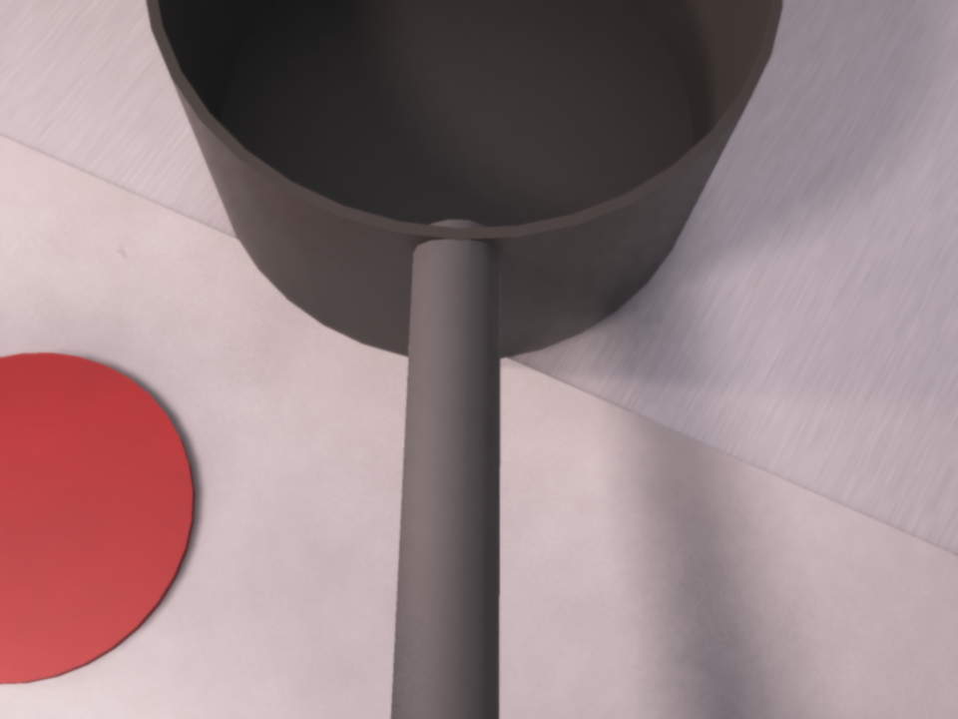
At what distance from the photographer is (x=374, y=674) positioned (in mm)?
350

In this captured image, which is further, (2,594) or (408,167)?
(408,167)

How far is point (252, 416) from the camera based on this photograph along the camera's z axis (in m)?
0.375

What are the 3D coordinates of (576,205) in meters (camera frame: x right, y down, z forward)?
(0.032, -0.051, 0.400)

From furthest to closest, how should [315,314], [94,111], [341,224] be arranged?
[94,111] → [315,314] → [341,224]

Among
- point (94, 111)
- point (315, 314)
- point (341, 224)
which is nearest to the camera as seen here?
point (341, 224)

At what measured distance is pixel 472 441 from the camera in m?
0.267

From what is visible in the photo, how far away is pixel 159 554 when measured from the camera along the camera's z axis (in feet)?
1.167

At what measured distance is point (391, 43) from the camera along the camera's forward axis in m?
0.418

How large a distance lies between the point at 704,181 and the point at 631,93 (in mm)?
84

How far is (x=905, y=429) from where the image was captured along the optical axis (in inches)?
15.10

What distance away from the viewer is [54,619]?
0.348m

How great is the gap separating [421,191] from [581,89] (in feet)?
0.220

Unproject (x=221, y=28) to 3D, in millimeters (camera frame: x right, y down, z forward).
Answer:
(-83, -106, 391)

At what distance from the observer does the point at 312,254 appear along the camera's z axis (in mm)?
329

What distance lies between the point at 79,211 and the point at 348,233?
137 millimetres

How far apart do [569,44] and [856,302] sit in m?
0.131

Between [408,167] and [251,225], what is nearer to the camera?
[251,225]

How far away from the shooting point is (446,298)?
28.5 centimetres

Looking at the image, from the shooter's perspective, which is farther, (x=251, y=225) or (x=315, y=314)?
(x=315, y=314)

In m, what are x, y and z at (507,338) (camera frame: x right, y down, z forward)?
(0.009, -0.006, 0.366)

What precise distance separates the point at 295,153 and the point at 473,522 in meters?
0.187

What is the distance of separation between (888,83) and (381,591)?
24.9 centimetres
